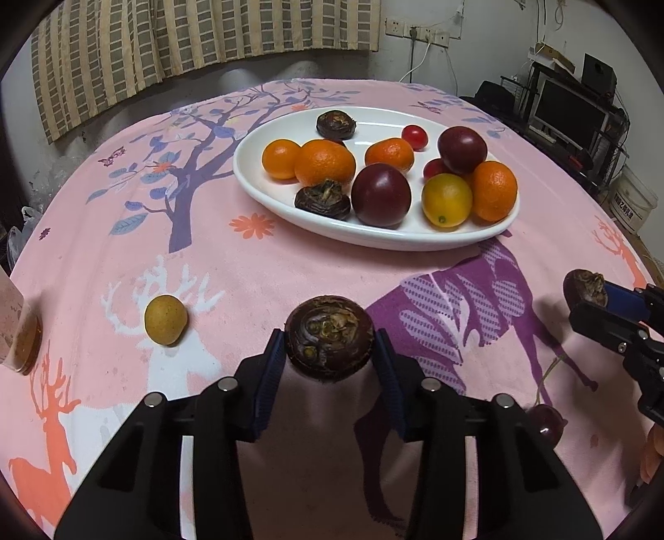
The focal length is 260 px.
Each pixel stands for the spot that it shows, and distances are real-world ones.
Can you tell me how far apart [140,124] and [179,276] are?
53.7cm

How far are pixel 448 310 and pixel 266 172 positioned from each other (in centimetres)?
17.6

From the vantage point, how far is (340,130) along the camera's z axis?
0.252 m

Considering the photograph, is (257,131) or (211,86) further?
(211,86)

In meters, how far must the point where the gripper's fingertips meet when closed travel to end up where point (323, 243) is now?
0.064

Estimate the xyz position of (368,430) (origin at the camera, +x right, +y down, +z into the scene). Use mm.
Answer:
(18, 71, 100)

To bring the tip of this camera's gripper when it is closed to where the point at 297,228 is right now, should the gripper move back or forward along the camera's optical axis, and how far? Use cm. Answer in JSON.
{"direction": "forward", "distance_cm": 4.3}

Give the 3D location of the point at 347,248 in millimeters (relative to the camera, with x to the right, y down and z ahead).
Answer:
(12, -16, 162)

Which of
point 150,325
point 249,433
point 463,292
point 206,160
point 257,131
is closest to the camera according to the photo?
point 249,433

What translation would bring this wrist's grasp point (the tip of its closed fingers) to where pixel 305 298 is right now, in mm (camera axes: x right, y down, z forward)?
(-12, -21, 10)

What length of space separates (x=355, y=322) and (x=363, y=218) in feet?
0.240

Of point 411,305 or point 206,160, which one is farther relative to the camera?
point 206,160

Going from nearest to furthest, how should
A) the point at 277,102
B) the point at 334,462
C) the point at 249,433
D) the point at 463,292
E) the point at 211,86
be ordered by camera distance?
the point at 249,433, the point at 334,462, the point at 463,292, the point at 277,102, the point at 211,86

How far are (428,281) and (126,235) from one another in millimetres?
249

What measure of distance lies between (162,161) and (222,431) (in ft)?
1.116

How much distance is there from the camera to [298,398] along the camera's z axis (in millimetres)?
109

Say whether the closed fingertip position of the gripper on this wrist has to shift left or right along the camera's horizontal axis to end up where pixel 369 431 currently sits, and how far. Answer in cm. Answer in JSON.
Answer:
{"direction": "right", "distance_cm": 1.9}

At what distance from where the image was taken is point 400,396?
7.5 centimetres

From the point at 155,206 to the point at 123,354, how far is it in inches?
5.92

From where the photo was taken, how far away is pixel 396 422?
0.072 meters

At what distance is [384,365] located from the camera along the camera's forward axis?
3.79 inches

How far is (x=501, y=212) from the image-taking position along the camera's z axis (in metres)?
0.142

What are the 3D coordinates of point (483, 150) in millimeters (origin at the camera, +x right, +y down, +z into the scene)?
(115, -91, 147)

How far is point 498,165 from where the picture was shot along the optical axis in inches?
5.41

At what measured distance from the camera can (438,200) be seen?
15.3cm

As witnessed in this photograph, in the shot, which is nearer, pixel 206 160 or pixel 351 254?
pixel 351 254

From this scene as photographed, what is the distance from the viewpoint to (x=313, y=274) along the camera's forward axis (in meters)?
0.150
